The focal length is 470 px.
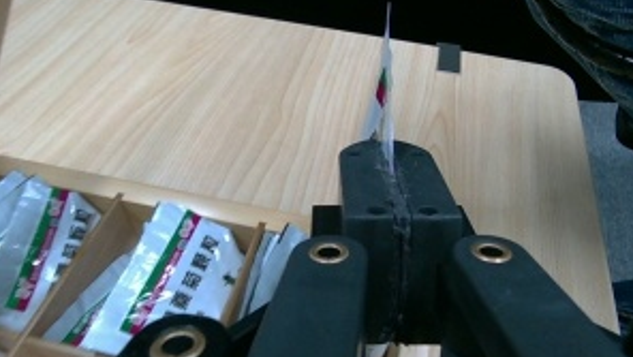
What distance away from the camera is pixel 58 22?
1.514ft

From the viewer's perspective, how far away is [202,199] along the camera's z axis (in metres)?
0.22

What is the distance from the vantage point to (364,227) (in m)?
0.09

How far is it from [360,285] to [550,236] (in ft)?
0.90

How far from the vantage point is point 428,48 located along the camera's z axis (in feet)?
1.46

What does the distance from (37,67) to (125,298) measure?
314mm

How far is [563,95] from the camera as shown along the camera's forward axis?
39.9 cm

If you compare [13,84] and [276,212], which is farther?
[13,84]

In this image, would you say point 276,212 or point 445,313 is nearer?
point 445,313

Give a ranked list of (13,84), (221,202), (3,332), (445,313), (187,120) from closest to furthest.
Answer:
(445,313)
(3,332)
(221,202)
(187,120)
(13,84)

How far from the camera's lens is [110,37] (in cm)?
44.7

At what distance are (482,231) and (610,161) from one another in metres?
1.19

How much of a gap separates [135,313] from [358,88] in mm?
275

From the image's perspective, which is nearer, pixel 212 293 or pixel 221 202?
pixel 212 293

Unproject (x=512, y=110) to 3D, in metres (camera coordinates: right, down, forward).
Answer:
(0.166, -0.058, 0.385)

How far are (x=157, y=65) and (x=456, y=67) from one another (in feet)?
0.88

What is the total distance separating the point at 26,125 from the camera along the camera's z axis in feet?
1.20

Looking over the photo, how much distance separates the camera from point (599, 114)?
1.37m

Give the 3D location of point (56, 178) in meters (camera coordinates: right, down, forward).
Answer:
(-0.122, 0.000, 0.228)

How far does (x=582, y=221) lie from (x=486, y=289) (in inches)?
11.28

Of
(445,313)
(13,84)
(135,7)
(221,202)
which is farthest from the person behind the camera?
(135,7)

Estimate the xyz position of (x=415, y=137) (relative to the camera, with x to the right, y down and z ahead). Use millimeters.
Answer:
(78, -31, 359)

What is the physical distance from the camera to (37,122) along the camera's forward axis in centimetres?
36.7
